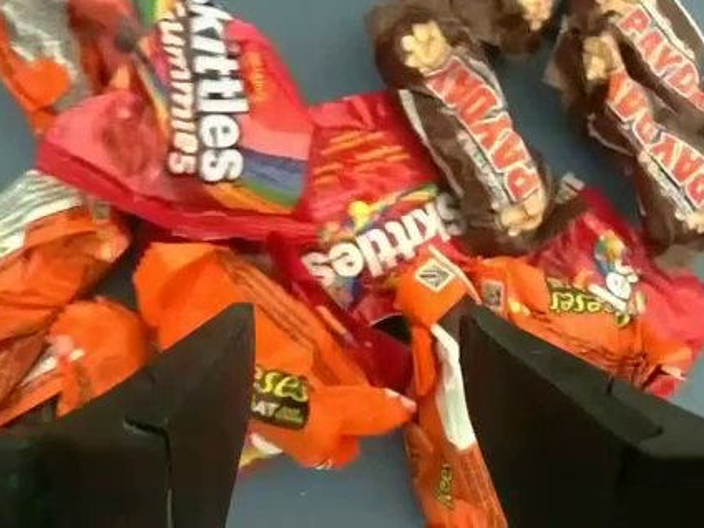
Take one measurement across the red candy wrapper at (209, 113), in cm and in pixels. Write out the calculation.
True size ≈ 5.8 cm
Endpoints: (88, 98), (312, 126)
Size in pixels = √((312 - 88)² + (126 - 98)²) = 226 px
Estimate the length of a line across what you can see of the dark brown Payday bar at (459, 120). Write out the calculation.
True size ≈ 2.6 cm
Endpoints: (423, 139), (503, 99)
Size in pixels = √((503 - 423)² + (139 - 99)²) = 89 px
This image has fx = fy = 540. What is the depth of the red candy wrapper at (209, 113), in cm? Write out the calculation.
Depth = focal length · true size / size in pixels = 540 · 5.8 / 226 = 13.9 cm
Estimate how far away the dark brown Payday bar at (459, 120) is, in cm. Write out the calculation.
Depth = focal length · true size / size in pixels = 540 · 2.6 / 89 = 15.8 cm
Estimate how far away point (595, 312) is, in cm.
15.8
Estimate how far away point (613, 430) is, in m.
0.061
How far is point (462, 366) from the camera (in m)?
0.104
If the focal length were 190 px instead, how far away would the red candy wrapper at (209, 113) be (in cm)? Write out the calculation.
Depth = focal length · true size / size in pixels = 190 · 5.8 / 226 = 4.9 cm
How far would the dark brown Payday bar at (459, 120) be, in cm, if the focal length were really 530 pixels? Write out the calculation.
Depth = focal length · true size / size in pixels = 530 · 2.6 / 89 = 15.5 cm
